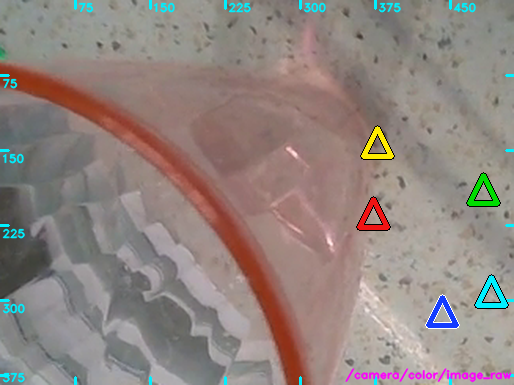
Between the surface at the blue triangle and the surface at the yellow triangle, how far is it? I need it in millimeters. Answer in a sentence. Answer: Going straight from the surface at the yellow triangle to the surface at the blue triangle covers 61 millimetres.
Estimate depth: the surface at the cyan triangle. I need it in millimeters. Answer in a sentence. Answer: From the look of it, the surface at the cyan triangle is 197 millimetres from the camera.
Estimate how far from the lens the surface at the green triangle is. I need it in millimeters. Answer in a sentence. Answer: From where the picture was taken, the surface at the green triangle is about 190 millimetres away.
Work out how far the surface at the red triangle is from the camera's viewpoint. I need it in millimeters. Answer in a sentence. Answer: From the lens, the surface at the red triangle is about 203 millimetres away.
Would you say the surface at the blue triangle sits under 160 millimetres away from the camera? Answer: no
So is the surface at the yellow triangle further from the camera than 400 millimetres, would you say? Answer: no
